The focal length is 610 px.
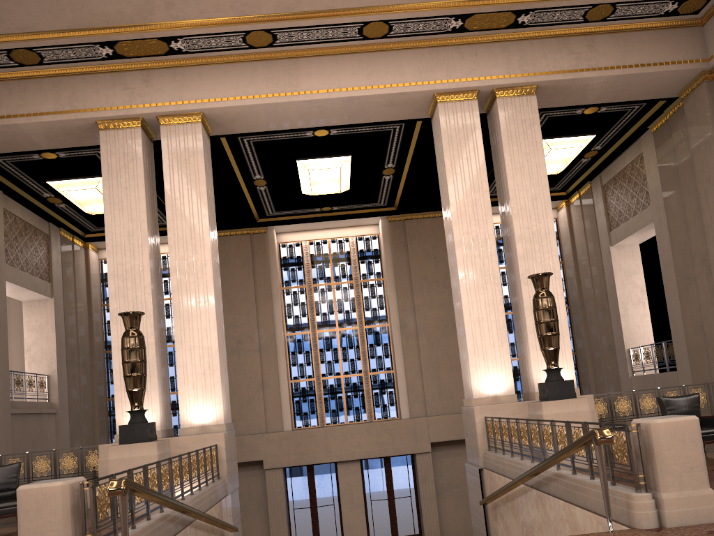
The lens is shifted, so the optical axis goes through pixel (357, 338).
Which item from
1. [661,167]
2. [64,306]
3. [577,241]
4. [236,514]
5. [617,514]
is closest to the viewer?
[617,514]

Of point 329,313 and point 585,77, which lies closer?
point 585,77

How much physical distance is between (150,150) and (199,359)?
3915 mm

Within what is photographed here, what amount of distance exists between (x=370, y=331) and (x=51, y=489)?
43.6ft

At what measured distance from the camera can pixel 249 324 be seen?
16.8 meters

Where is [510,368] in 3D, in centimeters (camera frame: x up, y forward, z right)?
(-50, 1012, 253)

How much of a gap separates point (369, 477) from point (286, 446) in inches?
95.9

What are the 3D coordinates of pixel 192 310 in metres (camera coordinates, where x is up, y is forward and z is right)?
(0.46, 10.08, -2.71)

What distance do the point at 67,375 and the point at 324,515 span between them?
24.5ft

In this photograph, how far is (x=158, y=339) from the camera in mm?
10237

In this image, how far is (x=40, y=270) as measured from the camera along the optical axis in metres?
14.4

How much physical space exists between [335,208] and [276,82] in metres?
6.32

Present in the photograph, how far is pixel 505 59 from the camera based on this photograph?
10.6 m

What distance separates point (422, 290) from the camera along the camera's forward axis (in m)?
17.1

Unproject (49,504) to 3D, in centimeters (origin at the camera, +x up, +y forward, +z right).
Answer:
(-123, 456, -229)

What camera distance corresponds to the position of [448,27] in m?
10.2

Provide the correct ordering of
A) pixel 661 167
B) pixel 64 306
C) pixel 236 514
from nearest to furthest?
pixel 236 514 → pixel 661 167 → pixel 64 306

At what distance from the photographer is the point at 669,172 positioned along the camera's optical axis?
12.4 metres

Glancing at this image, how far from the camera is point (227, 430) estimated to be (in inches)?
394

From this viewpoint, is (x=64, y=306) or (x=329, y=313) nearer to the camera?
(x=64, y=306)

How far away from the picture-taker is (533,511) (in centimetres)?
718

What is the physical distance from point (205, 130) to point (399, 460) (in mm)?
9905

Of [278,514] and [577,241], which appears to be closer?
[278,514]
